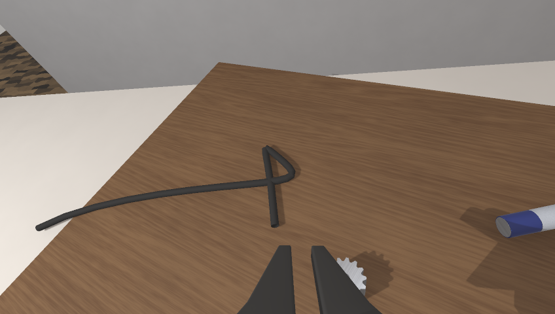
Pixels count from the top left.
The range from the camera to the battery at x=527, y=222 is 176 millimetres.
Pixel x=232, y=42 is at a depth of 637 millimetres.
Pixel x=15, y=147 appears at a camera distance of 381 millimetres.
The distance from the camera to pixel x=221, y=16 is 592 millimetres.
